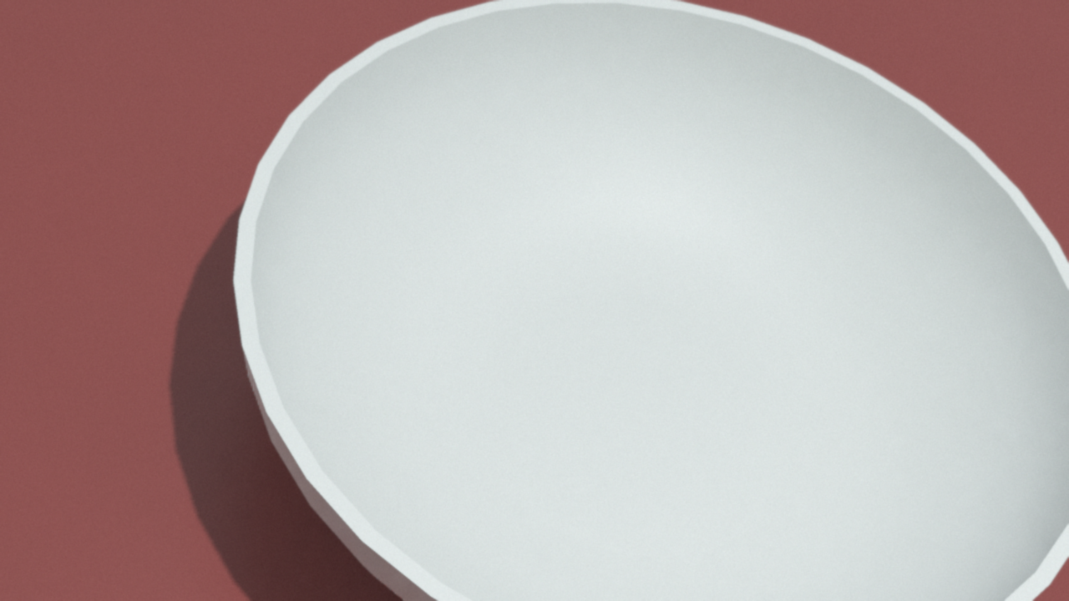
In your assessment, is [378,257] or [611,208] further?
[611,208]

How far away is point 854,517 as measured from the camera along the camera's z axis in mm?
340

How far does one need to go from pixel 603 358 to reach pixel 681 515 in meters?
0.04

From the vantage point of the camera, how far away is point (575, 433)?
13.53 inches

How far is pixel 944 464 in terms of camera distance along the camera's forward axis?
342mm

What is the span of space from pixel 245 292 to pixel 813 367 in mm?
130

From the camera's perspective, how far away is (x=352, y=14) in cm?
41.7

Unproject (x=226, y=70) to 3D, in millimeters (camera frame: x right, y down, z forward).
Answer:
(-72, -54, 397)

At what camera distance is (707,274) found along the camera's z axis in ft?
1.24

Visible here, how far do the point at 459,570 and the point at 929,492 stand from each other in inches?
3.84

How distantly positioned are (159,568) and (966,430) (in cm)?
16.2

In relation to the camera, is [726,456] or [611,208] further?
[611,208]

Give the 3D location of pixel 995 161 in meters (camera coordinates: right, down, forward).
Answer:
(0.116, -0.035, 0.426)

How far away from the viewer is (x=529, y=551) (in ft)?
1.06

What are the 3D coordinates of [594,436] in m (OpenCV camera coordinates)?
(0.012, 0.028, 0.344)

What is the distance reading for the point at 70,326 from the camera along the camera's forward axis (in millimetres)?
343

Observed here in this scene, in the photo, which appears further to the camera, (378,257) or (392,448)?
(378,257)

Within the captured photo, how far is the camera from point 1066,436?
32.5 centimetres

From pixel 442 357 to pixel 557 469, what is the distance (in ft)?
0.11

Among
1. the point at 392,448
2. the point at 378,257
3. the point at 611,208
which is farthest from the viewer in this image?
the point at 611,208

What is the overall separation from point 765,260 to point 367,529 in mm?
139

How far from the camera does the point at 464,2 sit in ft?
1.40

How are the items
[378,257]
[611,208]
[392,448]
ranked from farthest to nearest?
[611,208] > [378,257] > [392,448]
